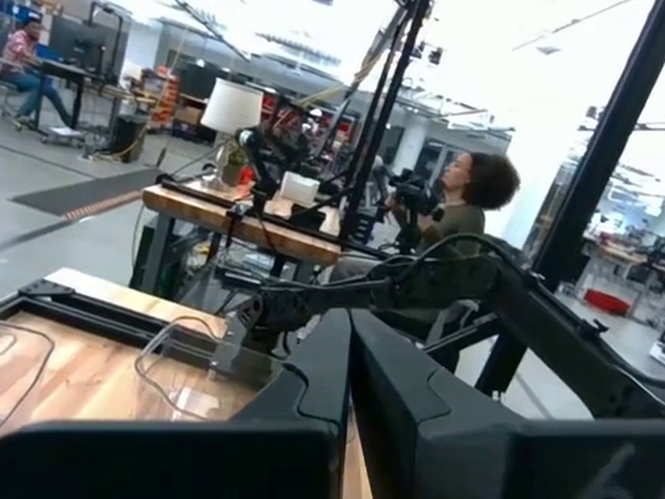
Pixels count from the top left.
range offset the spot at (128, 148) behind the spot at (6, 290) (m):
3.07
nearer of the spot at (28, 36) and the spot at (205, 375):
spot at (205, 375)
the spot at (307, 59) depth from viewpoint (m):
5.13
